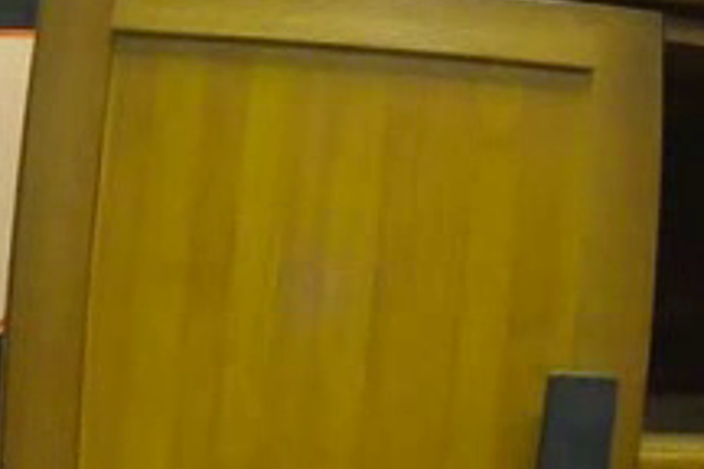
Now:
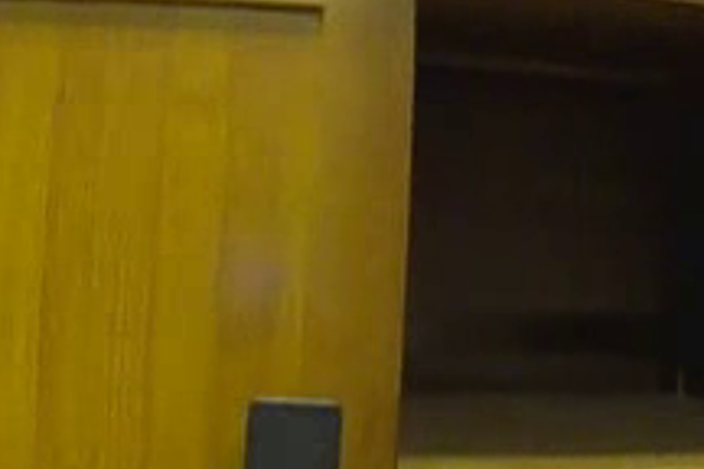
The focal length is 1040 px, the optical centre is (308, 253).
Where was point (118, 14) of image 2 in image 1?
[436, 69]
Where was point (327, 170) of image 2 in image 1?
[597, 198]
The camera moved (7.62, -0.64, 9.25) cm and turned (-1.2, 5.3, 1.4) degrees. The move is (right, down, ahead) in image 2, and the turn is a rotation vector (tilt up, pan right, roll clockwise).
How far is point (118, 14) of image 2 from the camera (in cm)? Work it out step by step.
Same point in image 1: (436, 69)
Lens distortion: too large to triangulate
Depth ≈ 33.9 cm
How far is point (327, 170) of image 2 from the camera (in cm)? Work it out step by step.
Same point in image 1: (597, 198)
Lens distortion: too large to triangulate
Depth ≈ 34.9 cm
